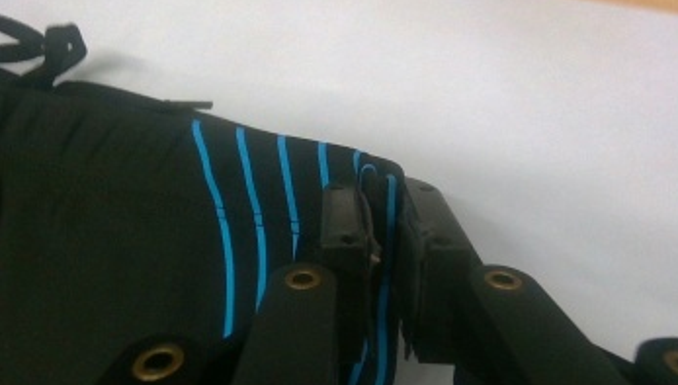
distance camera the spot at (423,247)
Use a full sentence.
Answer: The spot at (423,247) appears at a camera distance of 7.5 cm.
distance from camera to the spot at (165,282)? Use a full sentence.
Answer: Measured from the camera, the spot at (165,282) is 11.4 cm away.
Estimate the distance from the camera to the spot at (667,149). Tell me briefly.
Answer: The depth of the spot at (667,149) is 14.5 cm.
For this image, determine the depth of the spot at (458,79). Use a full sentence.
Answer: The photo places the spot at (458,79) at a depth of 16.8 cm.
